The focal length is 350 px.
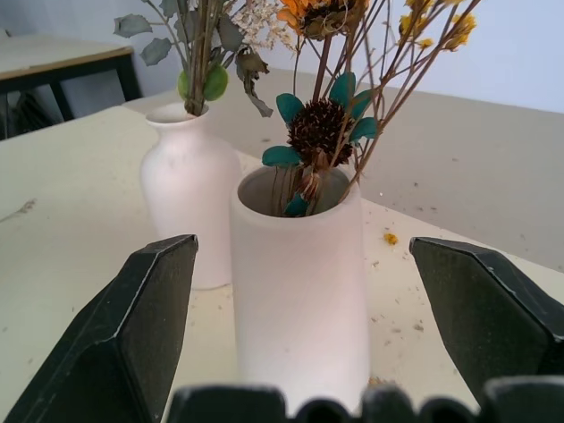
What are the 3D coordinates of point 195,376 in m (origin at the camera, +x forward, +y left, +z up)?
(0.236, 0.059, -0.111)

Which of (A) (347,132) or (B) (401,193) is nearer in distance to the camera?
(A) (347,132)

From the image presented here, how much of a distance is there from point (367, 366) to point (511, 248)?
0.694 feet

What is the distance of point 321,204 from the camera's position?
0.549 feet

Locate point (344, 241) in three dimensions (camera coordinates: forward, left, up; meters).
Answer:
(0.149, -0.026, -0.012)

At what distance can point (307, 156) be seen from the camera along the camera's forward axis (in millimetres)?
155

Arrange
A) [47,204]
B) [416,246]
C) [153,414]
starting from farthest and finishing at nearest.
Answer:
[47,204], [416,246], [153,414]

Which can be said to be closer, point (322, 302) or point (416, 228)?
point (322, 302)

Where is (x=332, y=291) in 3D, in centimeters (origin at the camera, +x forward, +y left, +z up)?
(15.5, -2.2, -3.5)

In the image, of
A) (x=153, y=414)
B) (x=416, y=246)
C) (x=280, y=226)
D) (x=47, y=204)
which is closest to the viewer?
(x=153, y=414)

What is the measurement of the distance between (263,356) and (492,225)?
29.6cm

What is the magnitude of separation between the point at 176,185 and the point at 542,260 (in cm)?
31.9

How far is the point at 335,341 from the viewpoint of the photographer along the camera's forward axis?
0.555 ft

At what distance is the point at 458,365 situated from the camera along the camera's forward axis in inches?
3.27

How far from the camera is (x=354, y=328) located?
17.7cm

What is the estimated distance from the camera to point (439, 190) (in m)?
0.421

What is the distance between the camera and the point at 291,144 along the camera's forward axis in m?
0.158

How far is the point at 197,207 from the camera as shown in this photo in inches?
9.87

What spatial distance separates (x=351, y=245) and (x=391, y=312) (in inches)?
5.77

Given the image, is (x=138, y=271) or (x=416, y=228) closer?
(x=138, y=271)

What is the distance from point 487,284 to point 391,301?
224mm

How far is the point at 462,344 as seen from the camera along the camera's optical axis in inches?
3.19

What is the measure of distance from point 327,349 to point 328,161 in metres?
0.089
